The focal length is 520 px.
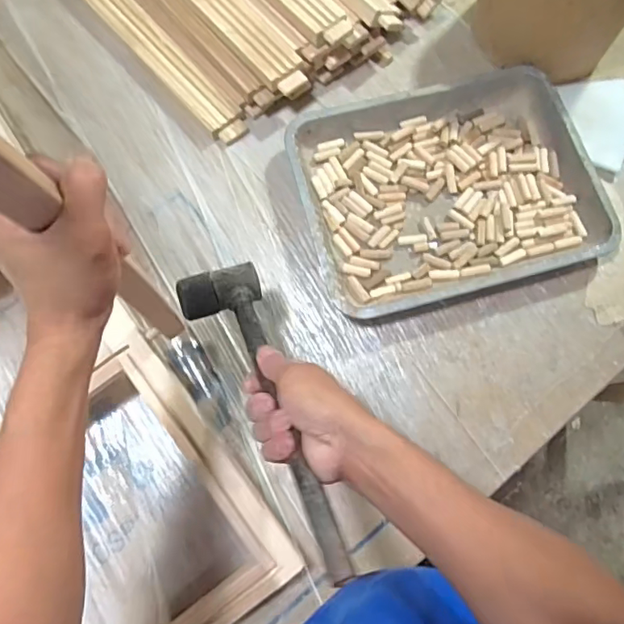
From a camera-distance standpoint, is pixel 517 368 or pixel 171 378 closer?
pixel 171 378

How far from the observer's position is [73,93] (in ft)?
2.436

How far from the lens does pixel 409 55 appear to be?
757 mm

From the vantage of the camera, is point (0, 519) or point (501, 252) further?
point (501, 252)

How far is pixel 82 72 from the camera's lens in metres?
0.753

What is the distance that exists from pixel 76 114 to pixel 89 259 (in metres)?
0.532

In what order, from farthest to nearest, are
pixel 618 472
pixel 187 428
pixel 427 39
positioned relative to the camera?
pixel 618 472, pixel 427 39, pixel 187 428

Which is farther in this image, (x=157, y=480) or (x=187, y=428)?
(x=157, y=480)

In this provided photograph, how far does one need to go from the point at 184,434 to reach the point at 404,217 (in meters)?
0.385

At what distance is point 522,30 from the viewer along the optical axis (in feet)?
2.225

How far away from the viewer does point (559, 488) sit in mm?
1358

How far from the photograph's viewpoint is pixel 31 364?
0.330 meters

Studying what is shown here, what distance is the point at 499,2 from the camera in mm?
678

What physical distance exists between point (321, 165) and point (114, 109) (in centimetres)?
30.5

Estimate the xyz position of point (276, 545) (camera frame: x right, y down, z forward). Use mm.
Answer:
(-36, 242, 572)

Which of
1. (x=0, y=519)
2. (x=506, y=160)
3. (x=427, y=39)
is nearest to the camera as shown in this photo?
(x=0, y=519)

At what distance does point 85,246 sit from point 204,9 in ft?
1.832

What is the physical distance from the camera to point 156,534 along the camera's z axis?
0.616 m

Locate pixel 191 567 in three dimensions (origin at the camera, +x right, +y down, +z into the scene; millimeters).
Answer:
(-133, 282, 614)

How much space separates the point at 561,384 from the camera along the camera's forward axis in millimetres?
655

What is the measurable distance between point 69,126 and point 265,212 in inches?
12.02

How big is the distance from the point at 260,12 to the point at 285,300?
1.305 feet

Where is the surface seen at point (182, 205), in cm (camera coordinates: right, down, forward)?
(-17.3, -14.5, 70.2)
